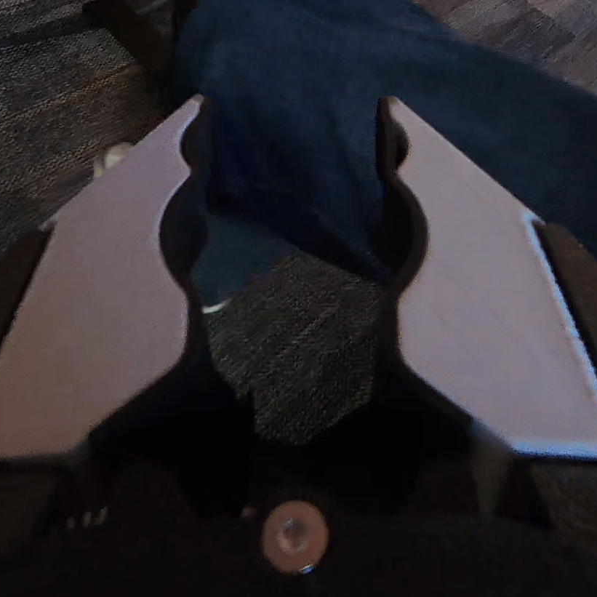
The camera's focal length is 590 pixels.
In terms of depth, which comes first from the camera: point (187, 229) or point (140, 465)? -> Point (140, 465)
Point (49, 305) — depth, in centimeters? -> 8.2cm
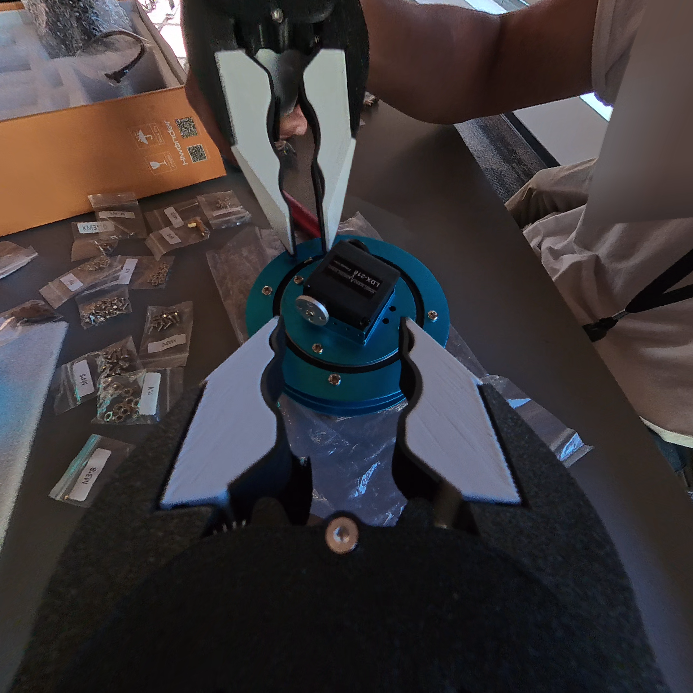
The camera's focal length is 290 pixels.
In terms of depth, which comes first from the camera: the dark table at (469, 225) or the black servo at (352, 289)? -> The black servo
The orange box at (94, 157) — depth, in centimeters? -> 27.6cm
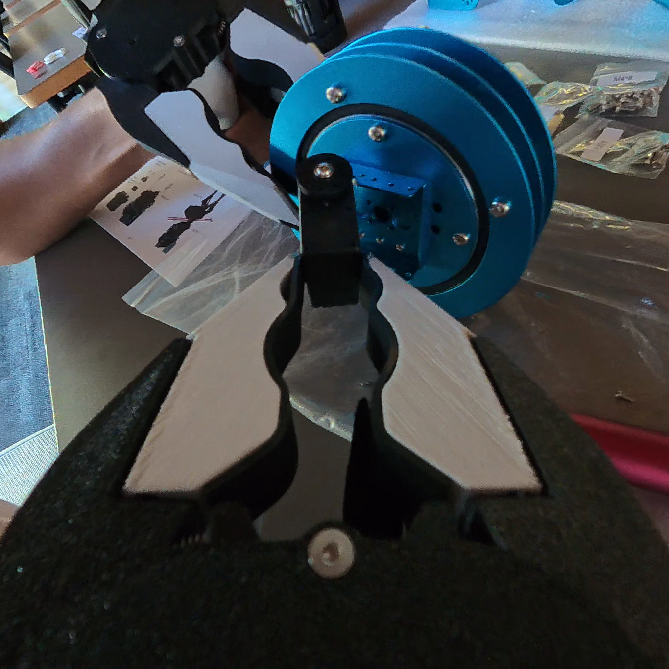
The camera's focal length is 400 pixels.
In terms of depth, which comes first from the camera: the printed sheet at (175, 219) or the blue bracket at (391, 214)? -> The blue bracket
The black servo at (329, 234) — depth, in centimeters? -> 12.8cm
